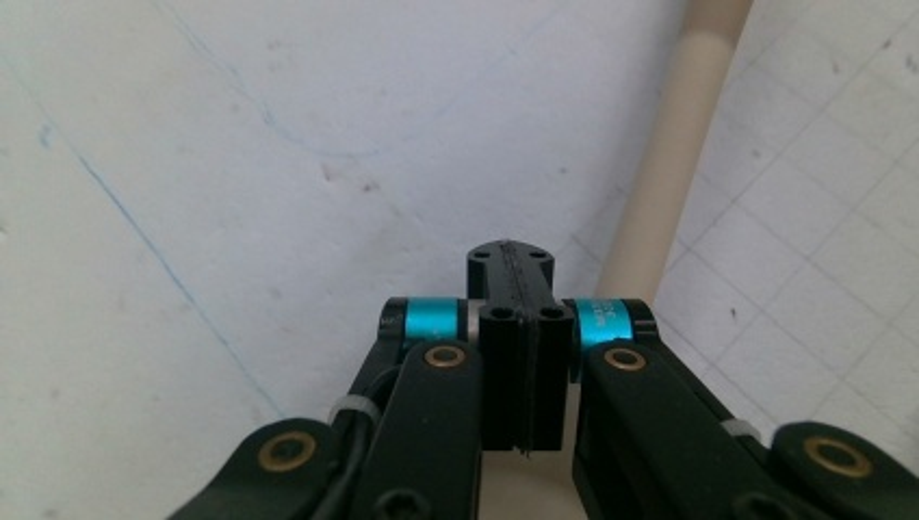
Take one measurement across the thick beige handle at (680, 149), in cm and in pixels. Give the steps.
Actual span ≈ 1.4 cm
Opposite edges: (650, 140), (699, 156)
Span in pixels = √((699 − 650)² + (156 − 140)²) = 52 px
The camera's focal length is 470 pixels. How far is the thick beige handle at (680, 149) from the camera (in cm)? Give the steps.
Depth = focal length × actual span / span in pixels = 470 × 1.4 / 52 = 12.7 cm
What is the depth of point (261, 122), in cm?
15.3
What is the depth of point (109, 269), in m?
0.144
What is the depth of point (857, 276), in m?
0.123
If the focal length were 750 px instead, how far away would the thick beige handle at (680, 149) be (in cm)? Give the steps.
Depth = focal length × actual span / span in pixels = 750 × 1.4 / 52 = 20.2 cm
